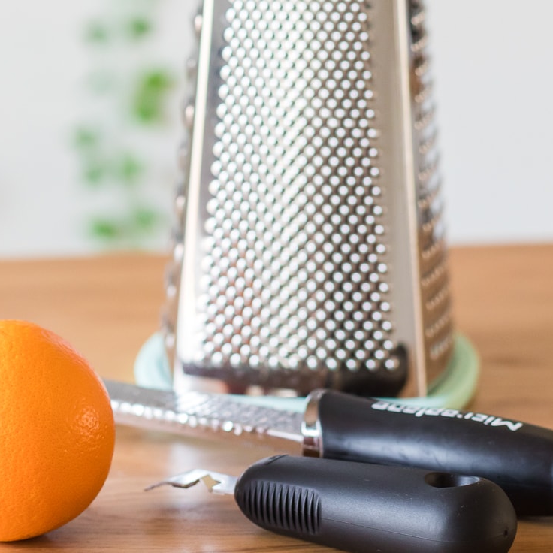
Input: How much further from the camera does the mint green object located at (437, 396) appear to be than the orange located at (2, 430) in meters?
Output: Around 0.143 metres
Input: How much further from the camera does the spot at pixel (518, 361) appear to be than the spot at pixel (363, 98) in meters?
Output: Around 0.101 metres
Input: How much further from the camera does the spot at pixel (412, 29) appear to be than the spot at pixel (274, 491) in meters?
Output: Around 0.106 metres
